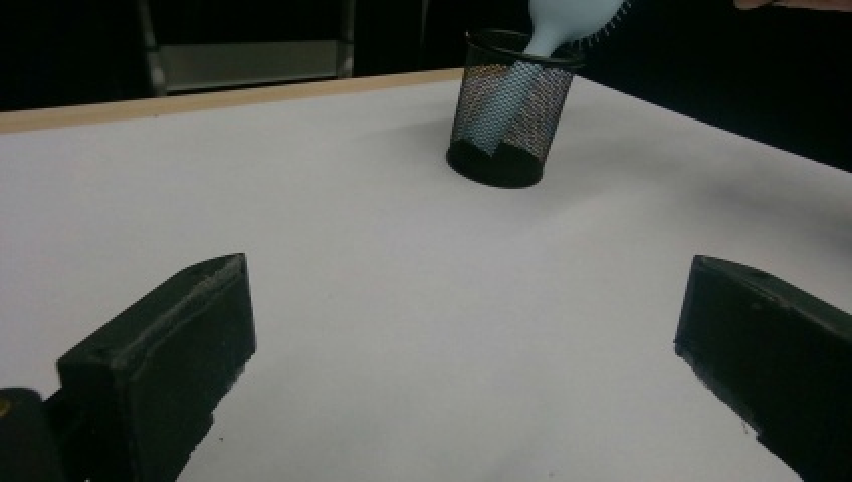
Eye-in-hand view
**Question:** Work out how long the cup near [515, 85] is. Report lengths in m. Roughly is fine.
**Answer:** 0.13 m.

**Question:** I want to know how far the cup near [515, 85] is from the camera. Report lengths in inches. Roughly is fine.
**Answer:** 12 in.

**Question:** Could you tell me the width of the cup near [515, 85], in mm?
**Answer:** 77 mm.

